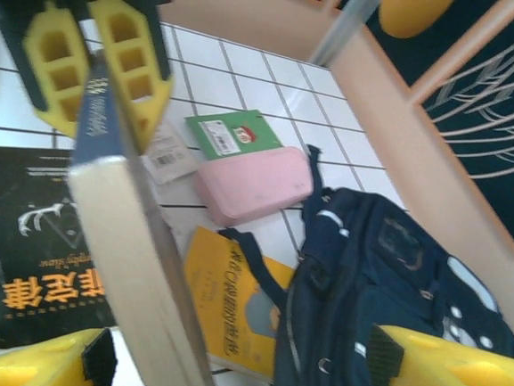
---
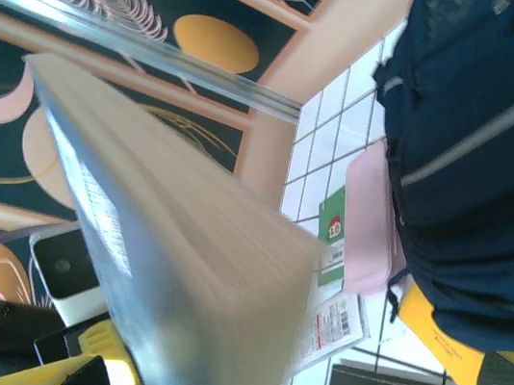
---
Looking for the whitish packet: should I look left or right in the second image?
right

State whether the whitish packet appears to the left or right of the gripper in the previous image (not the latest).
left

